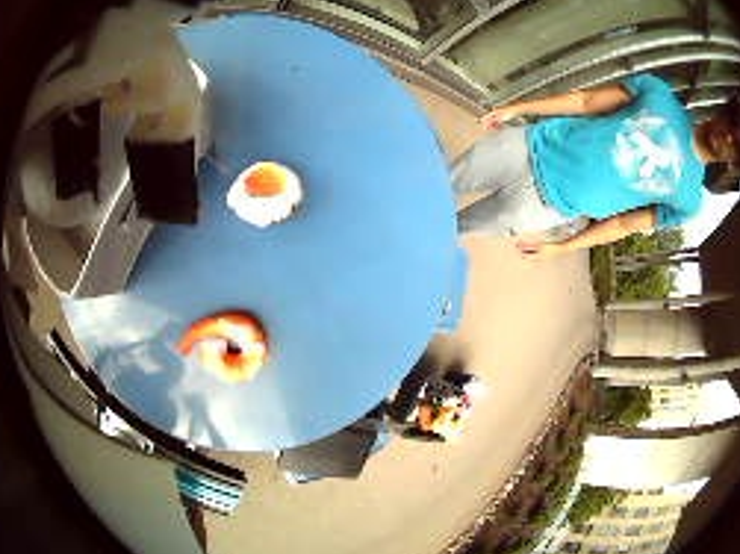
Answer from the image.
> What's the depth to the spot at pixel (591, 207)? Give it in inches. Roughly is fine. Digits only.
18
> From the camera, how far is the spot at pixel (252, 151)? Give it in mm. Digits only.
361
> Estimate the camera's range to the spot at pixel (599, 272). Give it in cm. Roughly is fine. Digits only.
447
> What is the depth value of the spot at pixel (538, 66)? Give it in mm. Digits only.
1230
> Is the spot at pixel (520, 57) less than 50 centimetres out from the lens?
nope
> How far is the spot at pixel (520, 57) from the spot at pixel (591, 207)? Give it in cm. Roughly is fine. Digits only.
223
